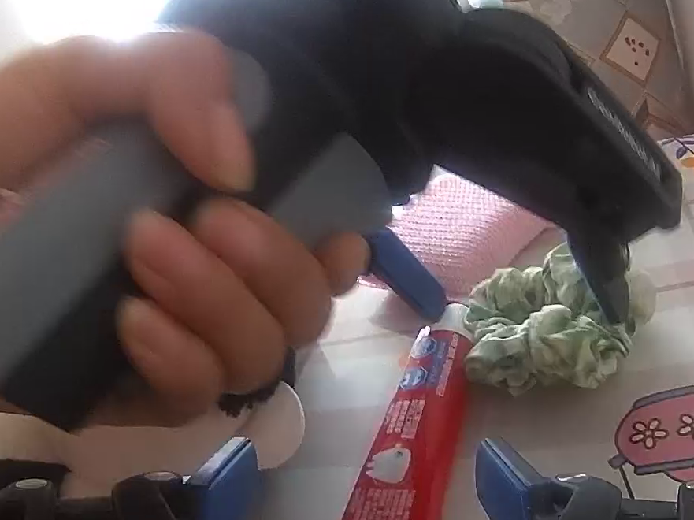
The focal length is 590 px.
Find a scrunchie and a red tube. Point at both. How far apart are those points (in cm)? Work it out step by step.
Scrunchie: at (546, 332), depth ≈ 20.2 cm
Red tube: at (412, 466), depth ≈ 19.2 cm
Gap in the image plane ≈ 6.6 cm
Depth gap = 20.2 − 19.2 = 1.0 cm
Distance = √(gap in the image plane² + depth gap²) = √(6.6² + 1.0²) = 6.7 cm
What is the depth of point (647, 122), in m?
0.58
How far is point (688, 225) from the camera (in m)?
0.27
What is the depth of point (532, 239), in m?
0.31
